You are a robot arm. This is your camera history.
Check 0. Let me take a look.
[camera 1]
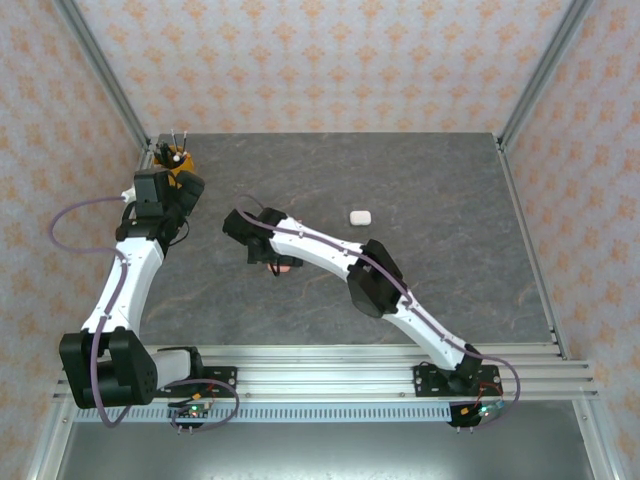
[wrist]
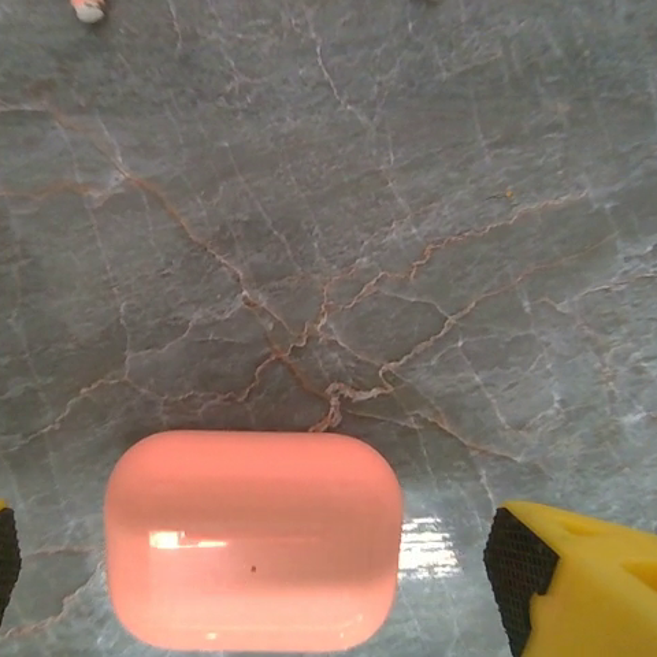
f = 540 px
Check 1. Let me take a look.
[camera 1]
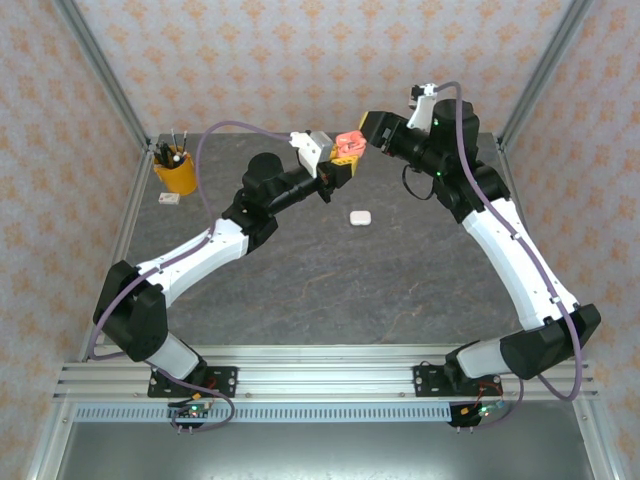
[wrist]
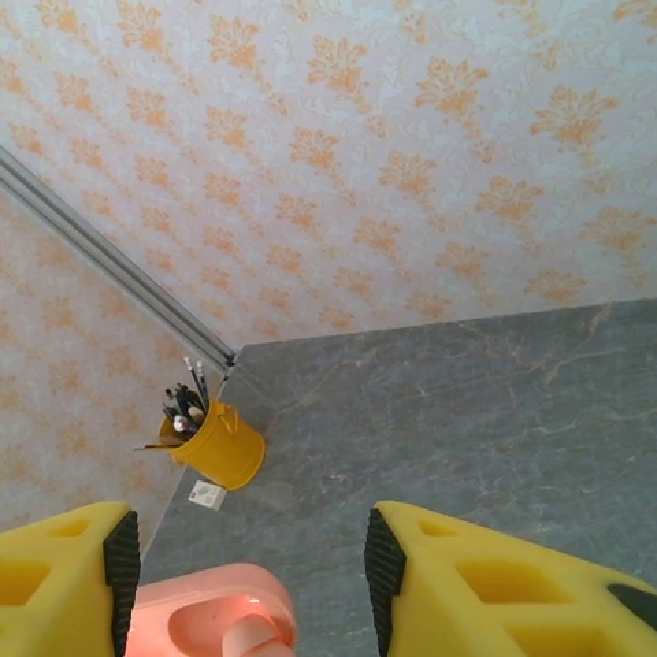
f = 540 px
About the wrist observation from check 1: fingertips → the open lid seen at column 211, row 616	6.3cm
